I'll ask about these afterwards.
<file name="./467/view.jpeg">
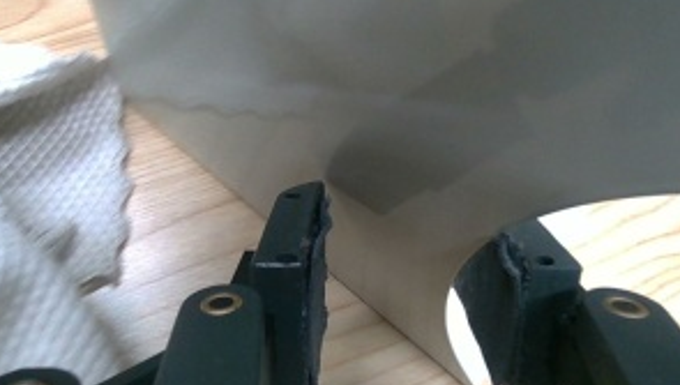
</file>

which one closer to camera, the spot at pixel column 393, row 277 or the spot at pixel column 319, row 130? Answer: The spot at pixel column 319, row 130.
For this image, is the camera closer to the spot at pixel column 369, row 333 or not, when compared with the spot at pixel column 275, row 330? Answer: Nope.
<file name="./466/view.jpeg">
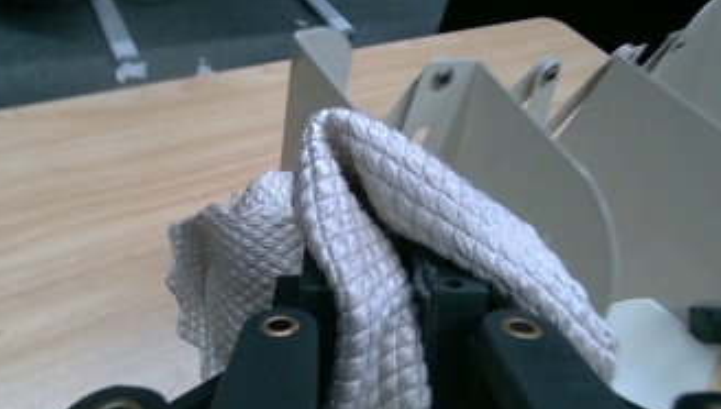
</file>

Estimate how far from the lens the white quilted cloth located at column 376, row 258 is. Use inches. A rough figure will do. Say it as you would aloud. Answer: Three inches.
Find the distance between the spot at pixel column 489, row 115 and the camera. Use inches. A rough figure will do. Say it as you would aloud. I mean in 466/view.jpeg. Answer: Eight inches.
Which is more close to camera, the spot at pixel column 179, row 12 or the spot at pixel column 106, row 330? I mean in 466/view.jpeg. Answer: The spot at pixel column 106, row 330.
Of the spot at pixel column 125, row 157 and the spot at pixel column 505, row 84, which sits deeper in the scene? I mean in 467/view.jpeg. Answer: The spot at pixel column 125, row 157.
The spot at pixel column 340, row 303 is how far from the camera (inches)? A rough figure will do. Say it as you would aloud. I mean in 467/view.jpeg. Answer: Six inches.
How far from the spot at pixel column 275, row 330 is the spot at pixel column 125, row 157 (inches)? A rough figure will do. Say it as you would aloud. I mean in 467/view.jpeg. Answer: Four inches.
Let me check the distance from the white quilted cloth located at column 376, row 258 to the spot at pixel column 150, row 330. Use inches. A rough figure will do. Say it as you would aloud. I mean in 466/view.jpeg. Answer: Eight inches.
